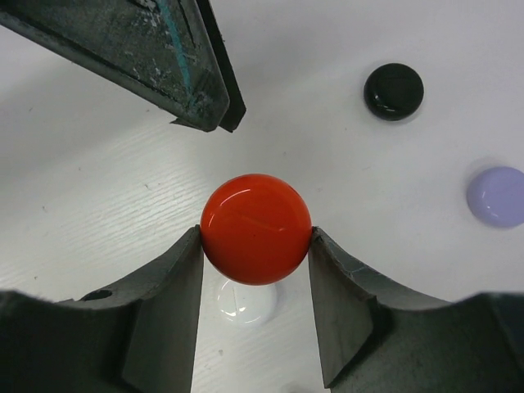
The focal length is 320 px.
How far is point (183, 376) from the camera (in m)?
0.096
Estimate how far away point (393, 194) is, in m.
0.268
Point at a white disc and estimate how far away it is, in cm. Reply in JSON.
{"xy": [246, 304], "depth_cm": 24.0}
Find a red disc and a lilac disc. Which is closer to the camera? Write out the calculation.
Red disc: pixel (256, 228), depth ~ 13.1 cm
Lilac disc: pixel (495, 196), depth ~ 24.8 cm
Compare the depths: 13.1 < 24.8
Closer: red disc
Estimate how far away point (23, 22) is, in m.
0.082
